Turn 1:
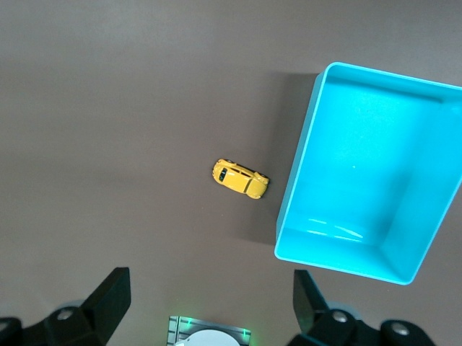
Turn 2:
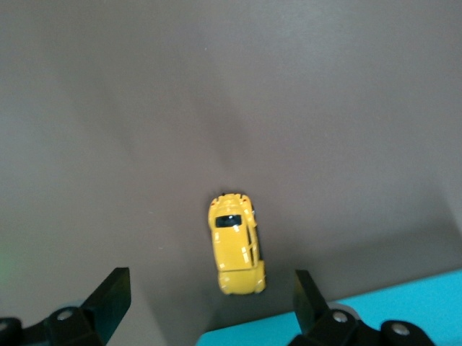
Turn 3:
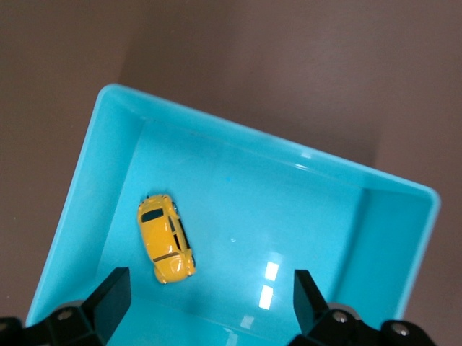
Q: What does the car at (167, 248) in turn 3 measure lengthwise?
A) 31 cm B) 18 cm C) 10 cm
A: C
